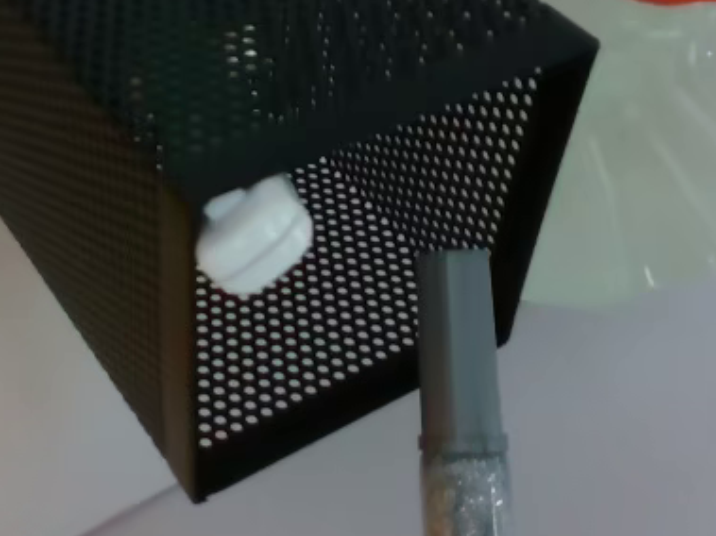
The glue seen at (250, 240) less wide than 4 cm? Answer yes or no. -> yes
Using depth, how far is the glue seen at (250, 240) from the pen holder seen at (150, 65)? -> 3.5 cm
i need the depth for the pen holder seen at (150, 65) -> 16.4 cm
